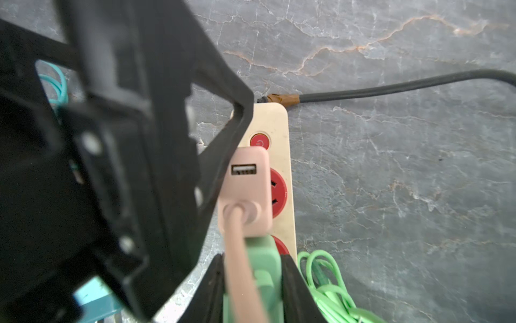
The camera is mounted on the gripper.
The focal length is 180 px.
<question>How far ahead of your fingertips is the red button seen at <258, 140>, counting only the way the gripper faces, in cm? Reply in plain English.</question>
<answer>Moving straight along its axis, the tool tip reaches the level of the red button seen at <258, 140> after 6.7 cm.</answer>
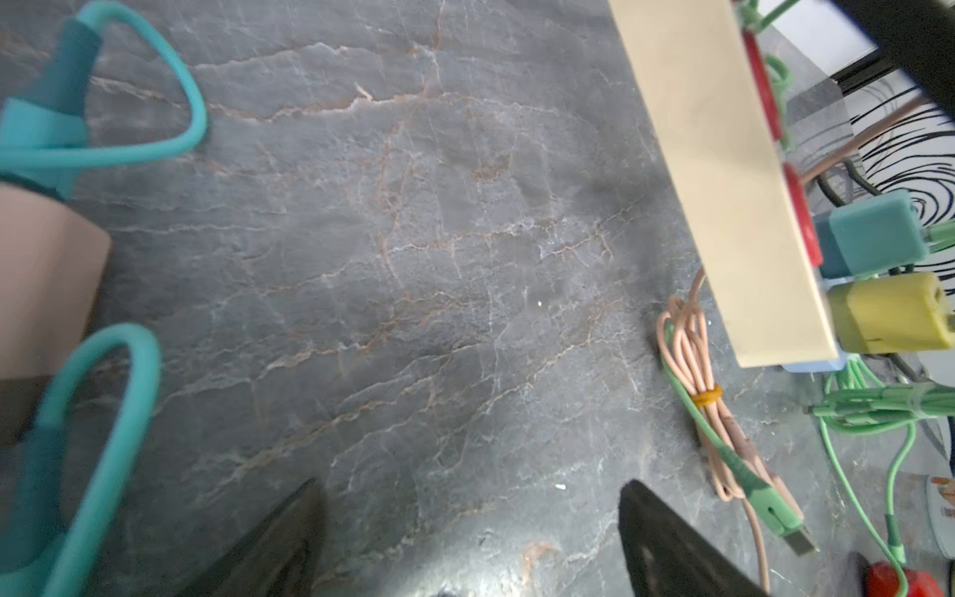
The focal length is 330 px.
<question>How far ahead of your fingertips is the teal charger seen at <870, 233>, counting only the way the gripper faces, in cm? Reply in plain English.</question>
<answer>Moving straight along its axis, the tool tip reaches the level of the teal charger seen at <870, 233> after 14.5 cm.</answer>
